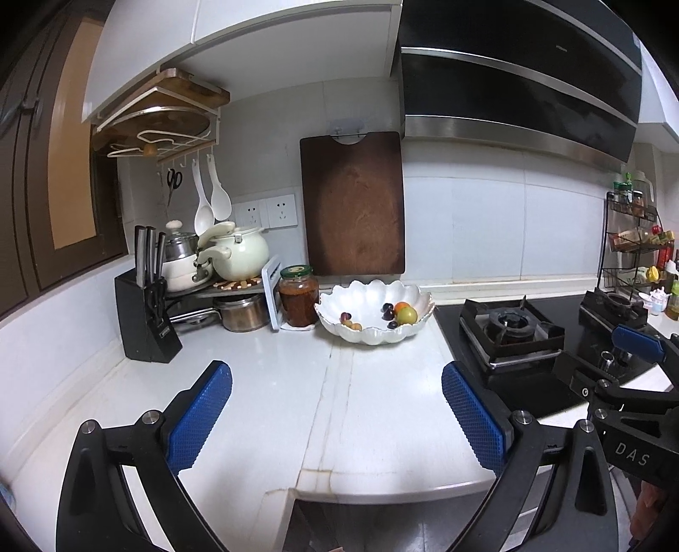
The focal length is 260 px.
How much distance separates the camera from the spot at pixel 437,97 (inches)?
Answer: around 17.2 inches
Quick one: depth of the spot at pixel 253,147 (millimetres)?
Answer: around 648 millimetres
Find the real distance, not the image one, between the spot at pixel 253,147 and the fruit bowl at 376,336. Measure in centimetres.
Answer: around 61.0 centimetres
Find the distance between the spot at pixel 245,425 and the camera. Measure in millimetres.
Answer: around 359 millimetres
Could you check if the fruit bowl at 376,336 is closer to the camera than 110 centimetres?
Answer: yep
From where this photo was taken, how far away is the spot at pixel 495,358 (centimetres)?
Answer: around 41.1 centimetres
